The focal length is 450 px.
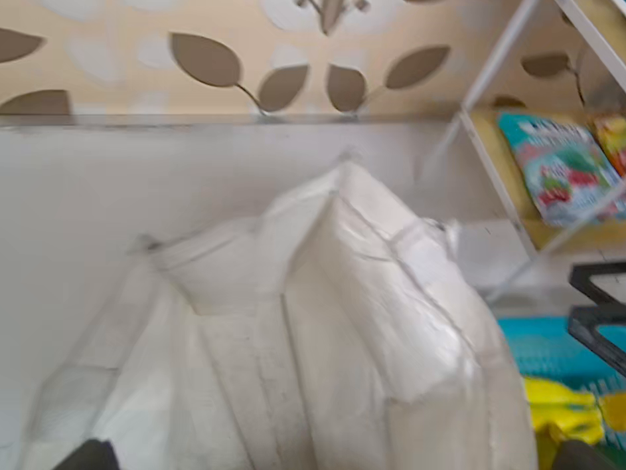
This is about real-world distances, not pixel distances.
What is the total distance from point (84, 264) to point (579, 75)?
2.877 ft

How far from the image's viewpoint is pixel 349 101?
0.75 m

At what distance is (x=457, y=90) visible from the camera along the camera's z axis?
78.0 cm

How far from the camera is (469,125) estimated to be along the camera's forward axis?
54.4cm

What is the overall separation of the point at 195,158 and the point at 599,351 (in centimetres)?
54.3

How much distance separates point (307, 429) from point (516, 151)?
375 mm

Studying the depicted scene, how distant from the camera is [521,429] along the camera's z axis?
0.917 ft

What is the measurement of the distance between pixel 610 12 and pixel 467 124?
0.19 m

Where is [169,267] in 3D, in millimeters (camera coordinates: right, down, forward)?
(-80, 17, 259)

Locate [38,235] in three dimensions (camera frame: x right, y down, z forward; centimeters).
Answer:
(-32.1, -0.1, 54.5)

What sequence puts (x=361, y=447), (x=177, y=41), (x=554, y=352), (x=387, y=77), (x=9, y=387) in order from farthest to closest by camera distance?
(x=387, y=77), (x=177, y=41), (x=554, y=352), (x=9, y=387), (x=361, y=447)

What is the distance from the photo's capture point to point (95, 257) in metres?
0.54

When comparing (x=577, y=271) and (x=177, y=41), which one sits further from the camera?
(x=177, y=41)

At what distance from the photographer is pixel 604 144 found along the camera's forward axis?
0.54m

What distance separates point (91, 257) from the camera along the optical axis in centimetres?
54.2

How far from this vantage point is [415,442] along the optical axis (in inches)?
13.50

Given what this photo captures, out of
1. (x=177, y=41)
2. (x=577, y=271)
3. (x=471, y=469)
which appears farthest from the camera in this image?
(x=177, y=41)

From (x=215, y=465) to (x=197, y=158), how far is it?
381mm

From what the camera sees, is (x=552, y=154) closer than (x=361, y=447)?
No

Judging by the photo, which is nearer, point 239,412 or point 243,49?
point 239,412

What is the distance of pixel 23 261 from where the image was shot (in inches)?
20.72

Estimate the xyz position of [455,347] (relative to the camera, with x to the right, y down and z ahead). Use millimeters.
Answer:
(103, 74, 316)

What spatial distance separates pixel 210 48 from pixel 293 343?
1.286ft
